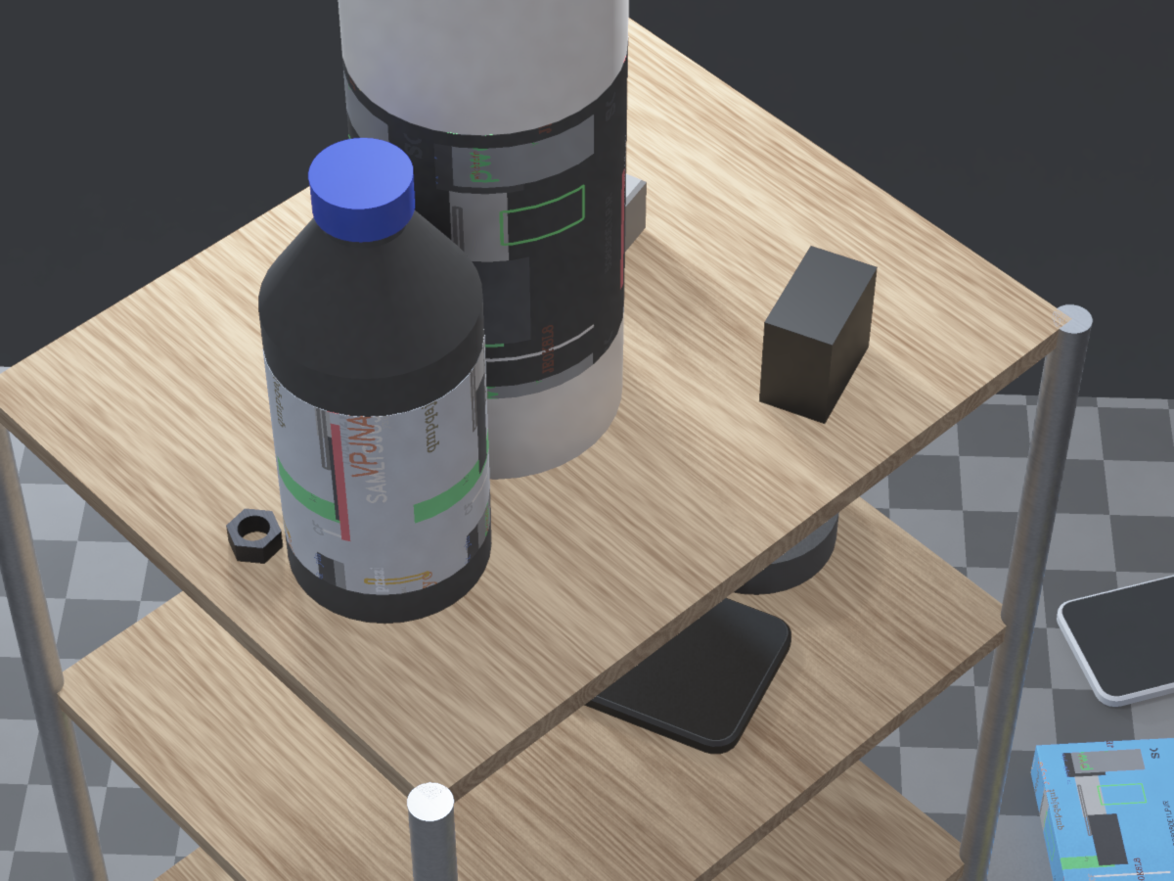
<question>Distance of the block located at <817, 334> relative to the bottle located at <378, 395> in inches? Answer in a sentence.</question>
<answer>The straight-line distance between the bottle located at <378, 395> and the block located at <817, 334> is 7.1 inches.</answer>
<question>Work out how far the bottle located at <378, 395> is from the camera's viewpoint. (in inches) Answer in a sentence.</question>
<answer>Measured from the camera, the bottle located at <378, 395> is 33.2 inches away.</answer>
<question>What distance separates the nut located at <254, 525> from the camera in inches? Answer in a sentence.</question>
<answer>The distance between the lens and the nut located at <254, 525> is 37.2 inches.</answer>
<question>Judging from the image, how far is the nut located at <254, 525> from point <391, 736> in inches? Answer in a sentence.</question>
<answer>As the crow flies, the nut located at <254, 525> to point <391, 736> is 3.8 inches.</answer>
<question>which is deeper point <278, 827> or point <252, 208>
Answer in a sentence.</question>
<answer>Given point <278, 827> and point <252, 208>, the farther one from the lens is point <252, 208>.</answer>
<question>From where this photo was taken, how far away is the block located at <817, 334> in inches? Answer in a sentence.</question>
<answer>The distance between the lens and the block located at <817, 334> is 37.6 inches.</answer>
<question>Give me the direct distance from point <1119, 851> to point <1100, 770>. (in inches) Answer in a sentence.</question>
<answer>A string stretched from point <1119, 851> to point <1100, 770> would measure 2.0 inches.</answer>
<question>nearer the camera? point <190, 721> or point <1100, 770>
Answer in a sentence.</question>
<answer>Comparing point <190, 721> and point <1100, 770>, the smaller distance from the camera belongs to point <190, 721>.</answer>
